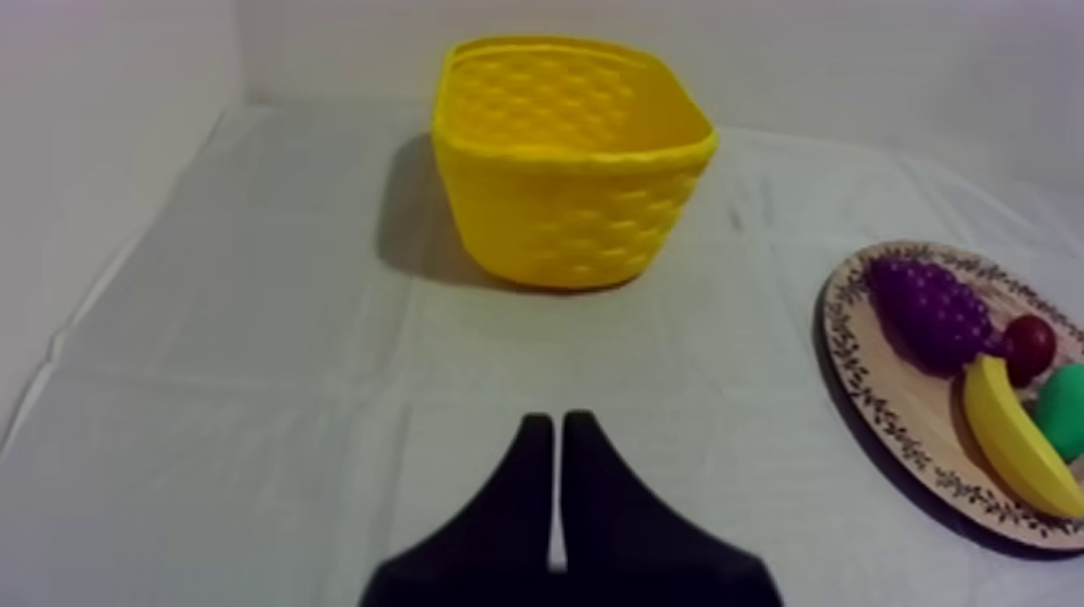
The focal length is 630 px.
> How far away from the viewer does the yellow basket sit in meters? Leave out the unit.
0.576
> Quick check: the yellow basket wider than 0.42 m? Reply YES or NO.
NO
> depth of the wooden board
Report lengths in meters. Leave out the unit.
0.372
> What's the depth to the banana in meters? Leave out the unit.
0.303
